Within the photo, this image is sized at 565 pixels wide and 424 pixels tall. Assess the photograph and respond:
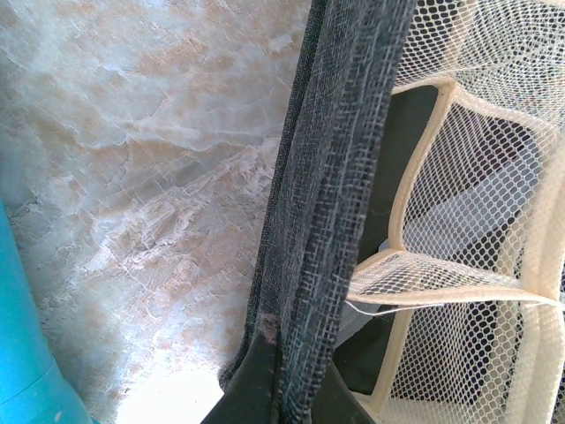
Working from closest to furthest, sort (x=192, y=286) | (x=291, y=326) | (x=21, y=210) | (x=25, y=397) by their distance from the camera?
1. (x=291, y=326)
2. (x=25, y=397)
3. (x=21, y=210)
4. (x=192, y=286)

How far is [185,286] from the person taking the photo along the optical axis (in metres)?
0.139

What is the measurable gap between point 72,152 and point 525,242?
18.0cm

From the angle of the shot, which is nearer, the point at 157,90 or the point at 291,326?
the point at 291,326

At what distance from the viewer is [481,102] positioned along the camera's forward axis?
0.154m

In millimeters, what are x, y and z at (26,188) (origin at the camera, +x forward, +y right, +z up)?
(116, -86, 8)

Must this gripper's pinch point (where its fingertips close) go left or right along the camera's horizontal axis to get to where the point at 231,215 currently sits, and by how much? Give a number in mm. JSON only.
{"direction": "left", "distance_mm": 22}

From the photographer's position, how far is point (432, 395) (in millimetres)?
149

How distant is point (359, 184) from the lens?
63mm

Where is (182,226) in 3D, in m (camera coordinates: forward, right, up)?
(0.136, -0.039, -0.005)

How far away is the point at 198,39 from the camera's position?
0.130m

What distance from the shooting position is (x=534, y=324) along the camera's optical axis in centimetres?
14.0

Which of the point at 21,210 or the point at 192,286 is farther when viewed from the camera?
the point at 192,286

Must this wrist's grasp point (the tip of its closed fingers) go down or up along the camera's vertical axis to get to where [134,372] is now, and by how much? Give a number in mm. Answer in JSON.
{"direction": "down", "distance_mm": 30}

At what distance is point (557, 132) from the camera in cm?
14.8

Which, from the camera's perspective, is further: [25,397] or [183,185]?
[183,185]

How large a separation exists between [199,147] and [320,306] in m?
0.091

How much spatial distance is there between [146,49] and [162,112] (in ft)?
0.074

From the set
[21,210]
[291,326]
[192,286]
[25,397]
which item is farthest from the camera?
[192,286]

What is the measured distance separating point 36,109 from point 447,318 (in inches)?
7.03

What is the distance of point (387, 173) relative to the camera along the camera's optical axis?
0.159m

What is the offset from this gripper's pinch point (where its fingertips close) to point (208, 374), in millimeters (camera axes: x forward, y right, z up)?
(52, -33, -36)

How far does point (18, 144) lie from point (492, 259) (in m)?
0.191

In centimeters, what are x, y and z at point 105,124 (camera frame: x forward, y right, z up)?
(12.2, -6.3, 3.1)

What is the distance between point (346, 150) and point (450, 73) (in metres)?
0.112

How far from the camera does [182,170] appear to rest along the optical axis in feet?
0.438

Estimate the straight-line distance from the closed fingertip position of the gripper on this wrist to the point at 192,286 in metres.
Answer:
0.059
